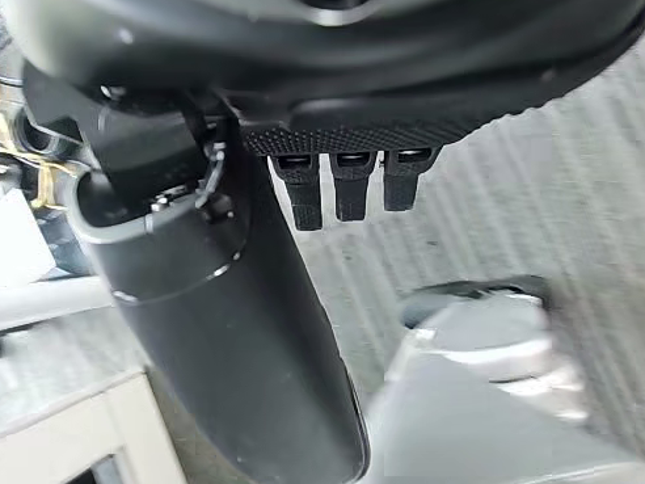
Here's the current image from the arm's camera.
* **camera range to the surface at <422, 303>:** 61.1 cm
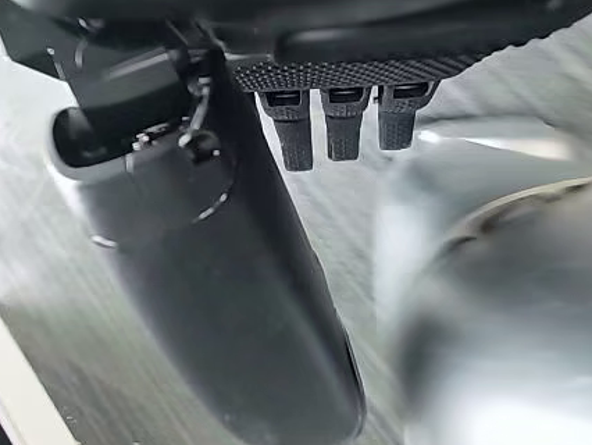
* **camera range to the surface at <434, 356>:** 16.9 cm
